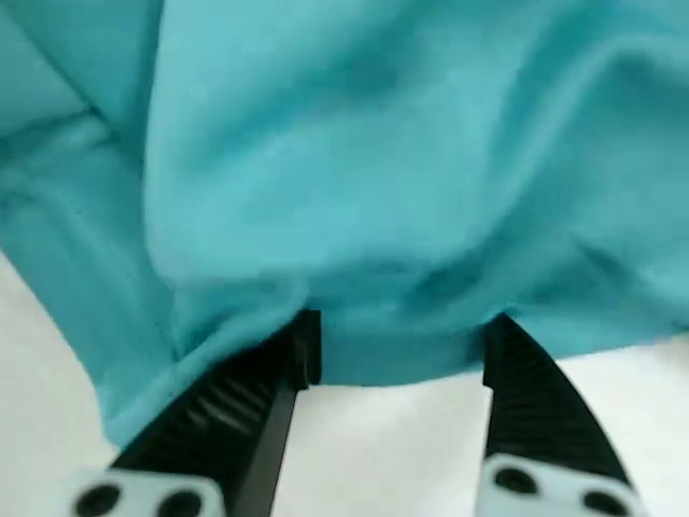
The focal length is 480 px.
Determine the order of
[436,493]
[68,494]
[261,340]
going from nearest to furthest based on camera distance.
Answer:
[68,494] → [261,340] → [436,493]

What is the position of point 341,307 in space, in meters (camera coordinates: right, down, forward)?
(-0.001, 0.013, 0.127)

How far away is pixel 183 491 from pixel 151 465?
11 millimetres

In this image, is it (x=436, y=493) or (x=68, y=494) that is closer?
(x=68, y=494)

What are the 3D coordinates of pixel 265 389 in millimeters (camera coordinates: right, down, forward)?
(-16, 27, 100)

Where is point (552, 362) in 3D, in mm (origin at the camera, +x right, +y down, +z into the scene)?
(44, 22, 104)

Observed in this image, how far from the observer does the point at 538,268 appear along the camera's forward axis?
0.126 m

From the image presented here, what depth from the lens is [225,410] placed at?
94mm

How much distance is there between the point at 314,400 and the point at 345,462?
0.024 metres

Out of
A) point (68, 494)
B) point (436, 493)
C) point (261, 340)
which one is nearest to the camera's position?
point (68, 494)

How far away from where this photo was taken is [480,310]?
0.125 meters

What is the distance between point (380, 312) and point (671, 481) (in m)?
0.108

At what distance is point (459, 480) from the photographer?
0.495ft

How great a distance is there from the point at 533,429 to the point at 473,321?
0.041 m

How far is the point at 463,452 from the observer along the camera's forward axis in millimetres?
147

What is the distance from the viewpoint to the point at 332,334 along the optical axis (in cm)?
12.7

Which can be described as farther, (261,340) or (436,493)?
(436,493)

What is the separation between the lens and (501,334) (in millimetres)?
117

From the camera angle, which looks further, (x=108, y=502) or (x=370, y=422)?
(x=370, y=422)

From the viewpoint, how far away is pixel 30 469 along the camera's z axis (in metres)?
0.154

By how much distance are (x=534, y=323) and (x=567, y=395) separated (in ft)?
0.129

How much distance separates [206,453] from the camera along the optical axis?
83mm

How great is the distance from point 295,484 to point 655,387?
109mm
